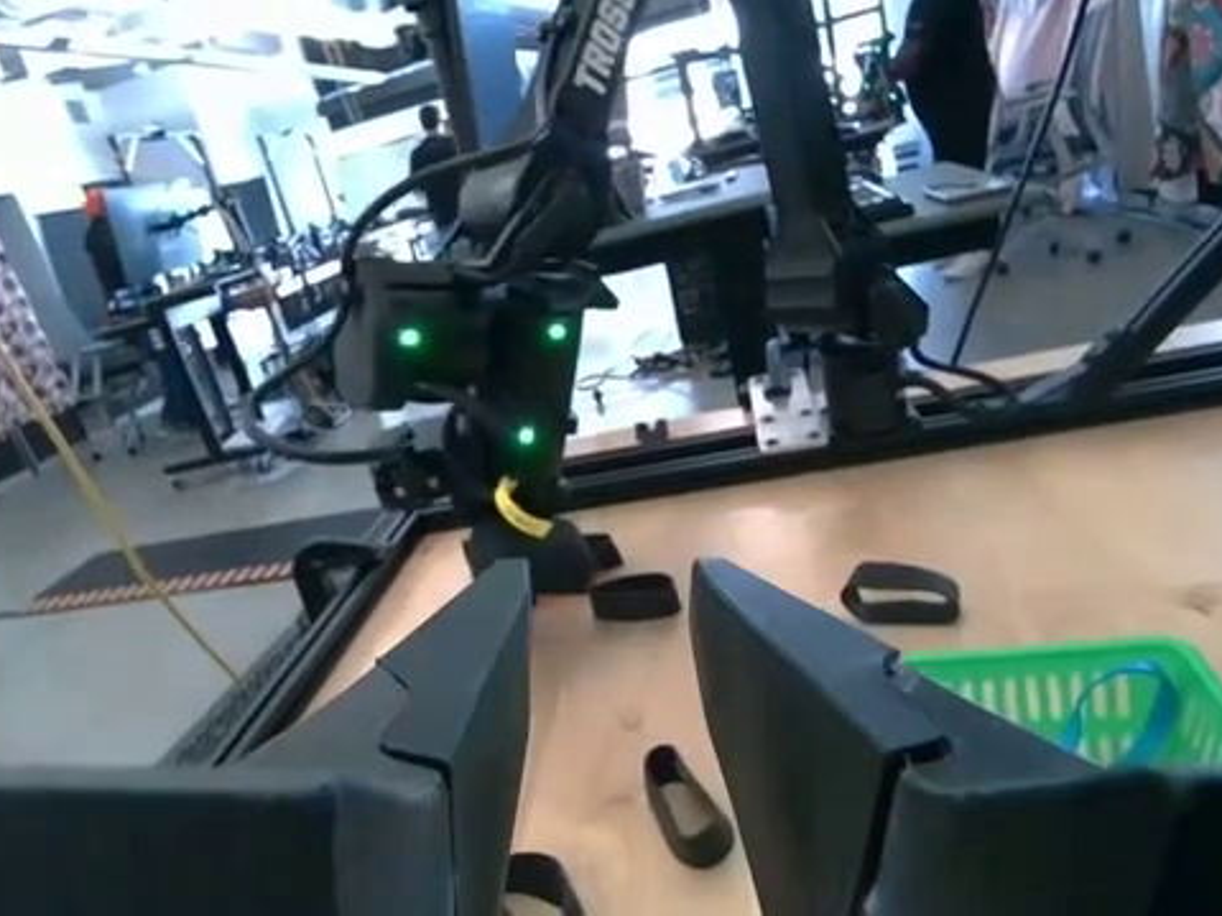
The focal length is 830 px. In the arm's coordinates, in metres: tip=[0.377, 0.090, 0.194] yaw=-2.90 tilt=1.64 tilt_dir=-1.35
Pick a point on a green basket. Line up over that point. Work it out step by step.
Green basket: at (1026, 685)
Going straight down, the gripper lands: below the picture
Gap right in the picture ≈ 0.127 m
Gap up in the picture ≈ 0.162 m
Picture right, in the arm's axes = (cos(yaw), sin(yaw)) = (cos(-2.90), sin(-2.90)) = (-0.971, -0.239)
Picture up, in the arm's axes = (-sin(yaw), cos(yaw)) = (0.239, -0.971)
Move = gap right · picture right + gap up · picture up = 0.127 · (-0.971, -0.239) + 0.162 · (0.239, -0.971) = (-0.085, -0.188) m
Goal = tip + move = (0.377, 0.090) + (-0.085, -0.188) = (0.292, -0.098) m
Length of the move = √((-0.085)² + (-0.188)²) = 0.206 m
Lined up before the move (within 0.02 m)? 0.206 ≥ 0.02, so no
